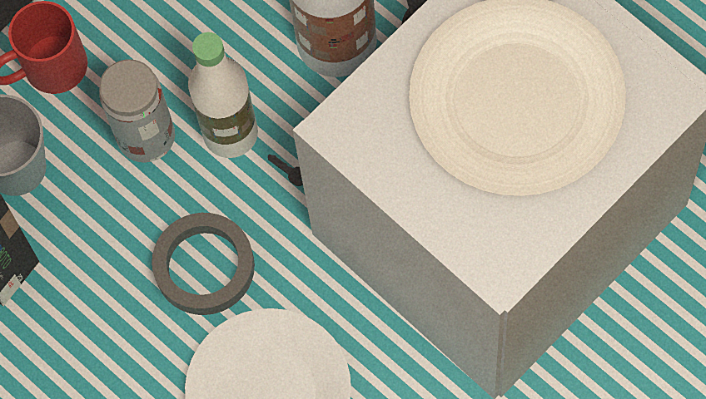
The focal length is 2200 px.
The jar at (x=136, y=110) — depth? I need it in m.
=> Roughly 2.24 meters.
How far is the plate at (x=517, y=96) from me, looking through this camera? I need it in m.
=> The depth is 2.05 meters.
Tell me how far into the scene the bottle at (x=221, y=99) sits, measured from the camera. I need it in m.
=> Somewhere near 2.23 meters.
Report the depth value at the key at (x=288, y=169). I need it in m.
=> I'd estimate 2.36 meters.
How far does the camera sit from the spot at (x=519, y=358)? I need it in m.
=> Roughly 2.19 meters.
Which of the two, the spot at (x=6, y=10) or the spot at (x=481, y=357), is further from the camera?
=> The spot at (x=6, y=10) is the farther one.
